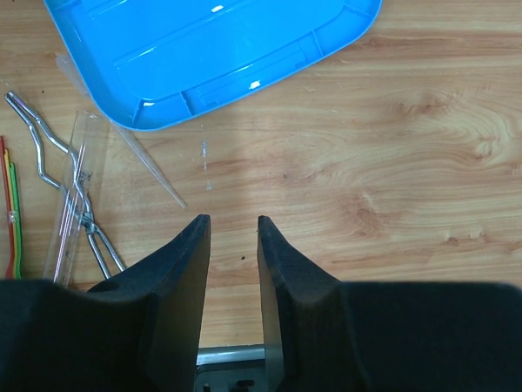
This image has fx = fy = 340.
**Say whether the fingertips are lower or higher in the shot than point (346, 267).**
The fingertips are higher in the shot.

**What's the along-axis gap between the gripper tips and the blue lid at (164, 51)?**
Close to 16.9 cm.

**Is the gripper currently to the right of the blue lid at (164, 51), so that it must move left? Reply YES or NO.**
YES

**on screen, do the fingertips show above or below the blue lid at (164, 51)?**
The fingertips appear below the blue lid at (164, 51) in the 2D image.

